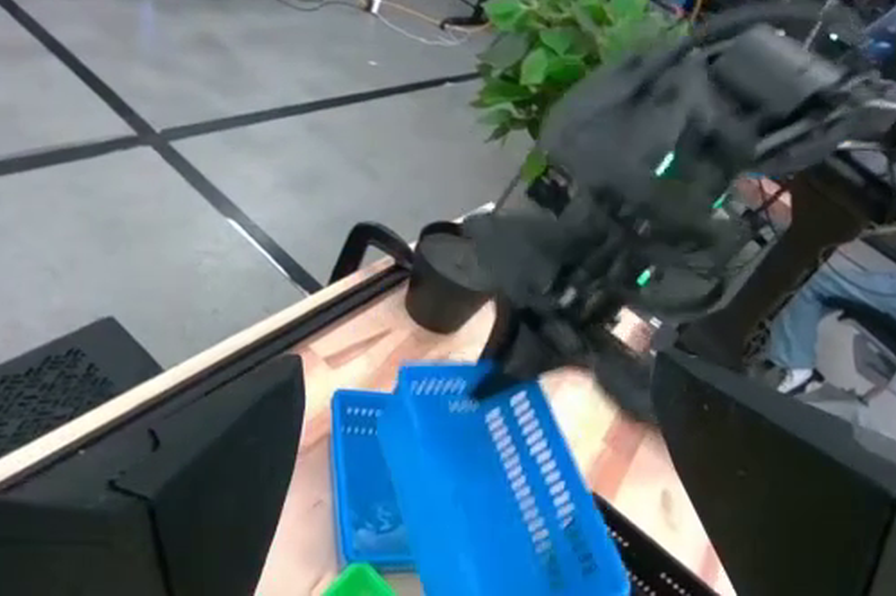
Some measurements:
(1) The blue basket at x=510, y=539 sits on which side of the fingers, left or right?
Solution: right
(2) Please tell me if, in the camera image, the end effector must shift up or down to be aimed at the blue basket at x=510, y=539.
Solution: down
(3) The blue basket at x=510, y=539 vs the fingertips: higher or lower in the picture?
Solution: lower
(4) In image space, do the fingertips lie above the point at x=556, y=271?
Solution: no
